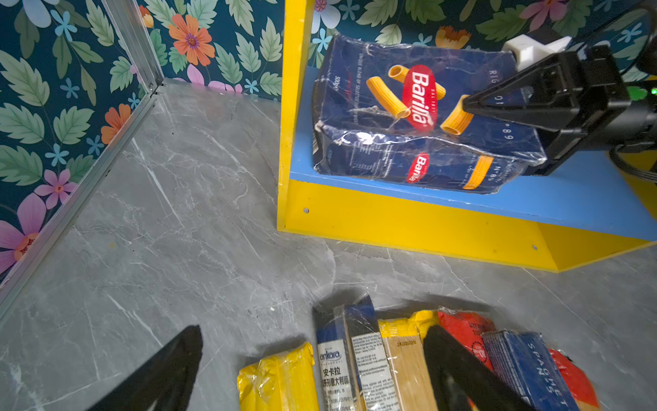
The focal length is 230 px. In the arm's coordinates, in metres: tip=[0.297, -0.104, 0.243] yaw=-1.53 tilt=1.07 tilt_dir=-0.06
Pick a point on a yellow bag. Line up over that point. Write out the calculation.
Yellow bag: pixel (274, 383)
Where the gripper would land: (283, 362)
Gap right in the picture ≈ -0.008 m
Gap up in the picture ≈ -0.019 m
Picture right, in the arm's axes = (cos(yaw), sin(yaw)) = (cos(-1.53), sin(-1.53)) = (0.041, -0.999)
Picture up, in the arm's axes = (-sin(yaw), cos(yaw)) = (0.999, 0.041)
Move = gap right × picture right + gap up × picture up = -0.008 × (0.041, -0.999) + (-0.019) × (0.999, 0.041) = (-0.019, 0.007) m
New position = tip + move = (0.297, -0.104) + (-0.019, 0.007) = (0.278, -0.097) m
Distance to move = √((-0.019)² + 0.007²) = 0.02025 m
Lined up before the move (within 0.02 m)? 0.02025 ≥ 0.02, so no
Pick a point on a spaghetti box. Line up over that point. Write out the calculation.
Spaghetti box: pixel (395, 132)
Where the gripper would land: (283, 362)
Gap right in the picture ≈ 0.078 m
Gap up in the picture ≈ 0.156 m
Picture right, in the arm's axes = (cos(yaw), sin(yaw)) = (cos(-1.53), sin(-1.53)) = (0.041, -0.999)
Picture up, in the arm's axes = (-sin(yaw), cos(yaw)) = (0.999, 0.041)
Move = gap right × picture right + gap up × picture up = 0.078 × (0.041, -0.999) + 0.156 × (0.999, 0.041) = (0.159, -0.072) m
New position = tip + move = (0.297, -0.104) + (0.159, -0.072) = (0.456, -0.176) m
Distance to move = √(0.159² + (-0.072)²) = 0.175 m
Lined up before the move (within 0.02 m)? 0.175 ≥ 0.02, so no
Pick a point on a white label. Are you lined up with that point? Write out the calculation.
White label: pixel (377, 383)
Where the gripper would land: (283, 362)
Gap right in the picture ≈ 0.104 m
Gap up in the picture ≈ -0.020 m
Picture right, in the arm's axes = (cos(yaw), sin(yaw)) = (cos(-1.53), sin(-1.53)) = (0.041, -0.999)
Picture up, in the arm's axes = (-sin(yaw), cos(yaw)) = (0.999, 0.041)
Move = gap right × picture right + gap up × picture up = 0.104 × (0.041, -0.999) + (-0.020) × (0.999, 0.041) = (-0.016, -0.105) m
New position = tip + move = (0.297, -0.104) + (-0.016, -0.105) = (0.281, -0.209) m
Distance to move = √((-0.016)² + (-0.105)²) = 0.106 m
Lined up (within 0.02 m)? 0.106 ≥ 0.02, so no
